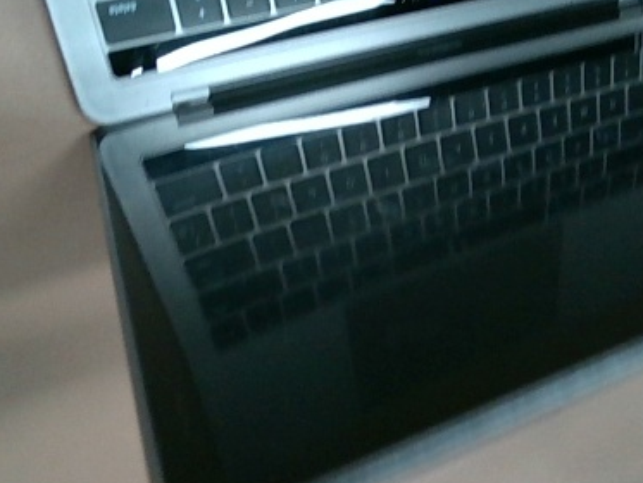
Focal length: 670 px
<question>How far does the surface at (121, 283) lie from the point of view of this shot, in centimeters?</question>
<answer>16.0</answer>
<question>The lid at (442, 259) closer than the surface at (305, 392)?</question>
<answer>no</answer>
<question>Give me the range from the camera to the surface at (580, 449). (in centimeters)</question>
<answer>47.1</answer>
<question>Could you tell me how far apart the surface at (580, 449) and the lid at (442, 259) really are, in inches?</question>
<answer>15.1</answer>
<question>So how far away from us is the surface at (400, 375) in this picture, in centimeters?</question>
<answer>12.0</answer>
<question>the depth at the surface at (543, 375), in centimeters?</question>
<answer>11.3</answer>
